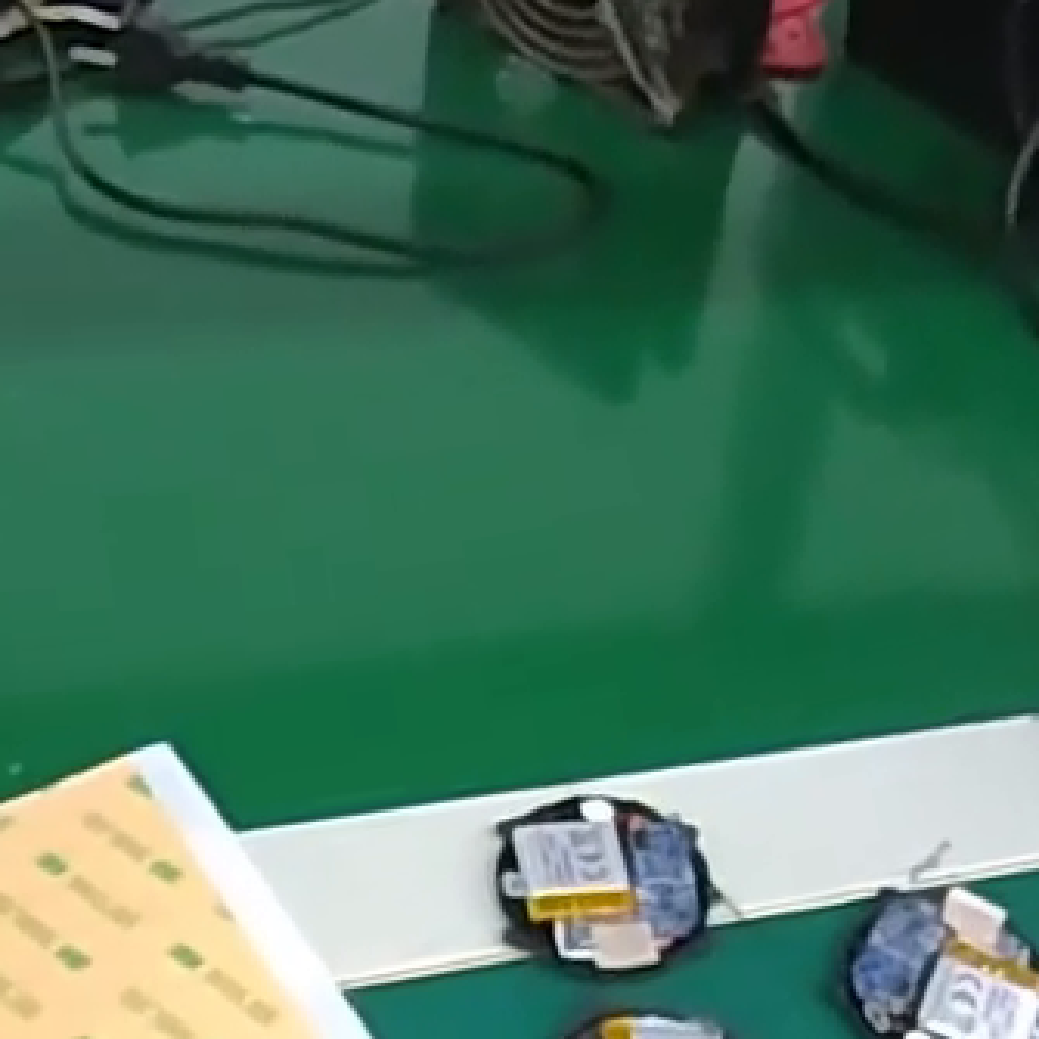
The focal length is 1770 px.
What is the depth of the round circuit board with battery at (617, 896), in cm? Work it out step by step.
Opposite edges: (495, 887), (714, 888)
Real span ~ 4.5 cm
Span in the image = sqrt((714 - 495)**2 + (888 - 887)**2) = 219 px
Distance from the camera = focal length * real span / span in the image = 1770 * 4.5 / 219 = 36.4 cm
